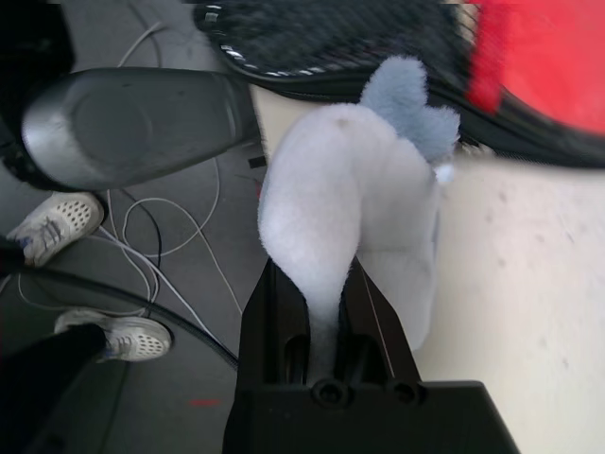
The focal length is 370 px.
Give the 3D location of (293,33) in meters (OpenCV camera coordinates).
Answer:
(-0.002, -0.097, 0.186)

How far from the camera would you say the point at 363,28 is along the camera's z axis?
18.3cm

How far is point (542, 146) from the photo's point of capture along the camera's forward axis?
20.0 cm

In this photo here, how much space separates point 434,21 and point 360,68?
1.65 inches

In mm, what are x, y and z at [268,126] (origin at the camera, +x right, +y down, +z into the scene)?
(-16, -57, 210)

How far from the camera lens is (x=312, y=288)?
0.108 metres

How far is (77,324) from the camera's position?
2.971 feet

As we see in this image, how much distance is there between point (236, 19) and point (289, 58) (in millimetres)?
33

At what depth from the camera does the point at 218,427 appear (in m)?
1.103

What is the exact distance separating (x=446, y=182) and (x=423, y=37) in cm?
8.1

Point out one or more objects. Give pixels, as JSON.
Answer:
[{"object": "fuzzy grey-white plush charm", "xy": [350, 207]}]

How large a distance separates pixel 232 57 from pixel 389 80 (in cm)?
8.2

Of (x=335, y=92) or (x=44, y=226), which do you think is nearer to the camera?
(x=335, y=92)

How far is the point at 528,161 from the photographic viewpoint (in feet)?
0.685

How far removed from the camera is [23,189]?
88.3 cm

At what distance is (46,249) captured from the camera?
0.843m

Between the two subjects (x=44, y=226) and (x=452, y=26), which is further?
(x=44, y=226)
